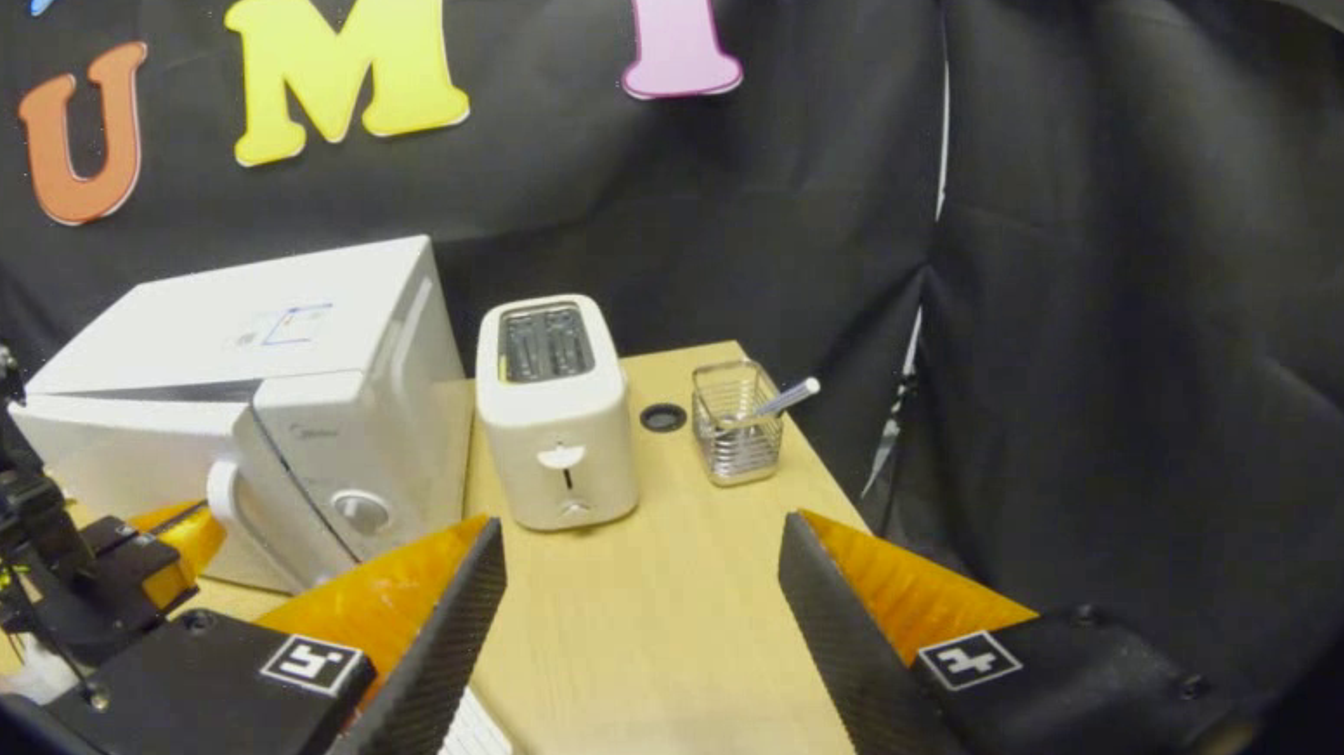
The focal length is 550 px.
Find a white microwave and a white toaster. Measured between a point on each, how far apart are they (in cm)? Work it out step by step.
White microwave: at (262, 394), depth ≈ 31.0 cm
White toaster: at (548, 363), depth ≈ 49.4 cm
Difference in the image plane ≈ 17.5 cm
Depth difference = 49.4 - 31.0 = 18.4 cm
Straight-line distance = sqrt(difference in the image plane^2 + depth difference^2) = sqrt(17.5^2 + 18.4^2) = 25.4 cm
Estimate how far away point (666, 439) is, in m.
0.621
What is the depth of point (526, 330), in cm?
55.7
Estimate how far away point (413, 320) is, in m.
0.469
